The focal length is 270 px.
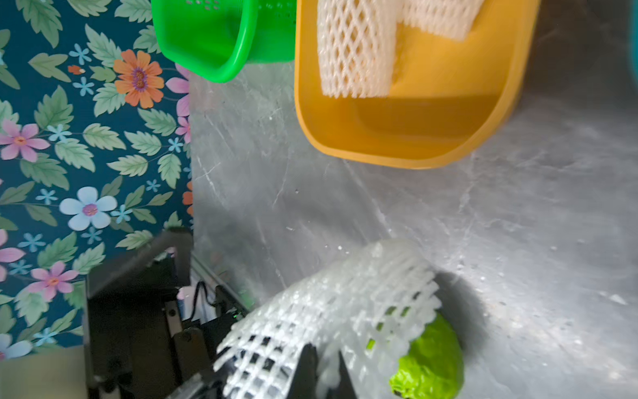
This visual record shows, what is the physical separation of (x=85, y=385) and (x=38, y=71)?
554mm

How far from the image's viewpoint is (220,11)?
15.90 inches

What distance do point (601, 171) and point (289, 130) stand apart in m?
0.283

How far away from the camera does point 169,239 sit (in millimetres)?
167

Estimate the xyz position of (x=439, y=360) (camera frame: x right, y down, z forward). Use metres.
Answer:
(0.083, 0.103, 0.188)

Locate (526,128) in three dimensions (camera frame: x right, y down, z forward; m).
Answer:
(0.134, -0.043, 0.181)

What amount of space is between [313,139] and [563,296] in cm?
19.9

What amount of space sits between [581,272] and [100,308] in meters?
0.310

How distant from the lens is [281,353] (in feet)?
0.357

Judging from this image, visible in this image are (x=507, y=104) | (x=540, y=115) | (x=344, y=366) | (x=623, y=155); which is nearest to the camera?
(x=344, y=366)

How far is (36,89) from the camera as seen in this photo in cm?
46.9

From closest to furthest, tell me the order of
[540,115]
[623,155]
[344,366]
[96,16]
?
[344,366], [623,155], [540,115], [96,16]

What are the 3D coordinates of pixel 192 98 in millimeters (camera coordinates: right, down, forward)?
(-259, -194, 554)

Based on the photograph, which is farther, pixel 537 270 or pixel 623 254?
pixel 537 270

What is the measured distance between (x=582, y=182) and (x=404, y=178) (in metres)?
0.114

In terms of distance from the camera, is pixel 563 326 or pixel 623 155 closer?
pixel 623 155

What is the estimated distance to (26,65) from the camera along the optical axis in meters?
0.454

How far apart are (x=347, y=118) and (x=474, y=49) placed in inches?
4.21

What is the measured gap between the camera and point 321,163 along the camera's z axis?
316 mm

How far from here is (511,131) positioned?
0.612ft

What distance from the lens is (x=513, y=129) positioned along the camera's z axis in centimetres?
18.5

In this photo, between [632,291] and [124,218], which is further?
[124,218]

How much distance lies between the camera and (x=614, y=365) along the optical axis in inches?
6.44
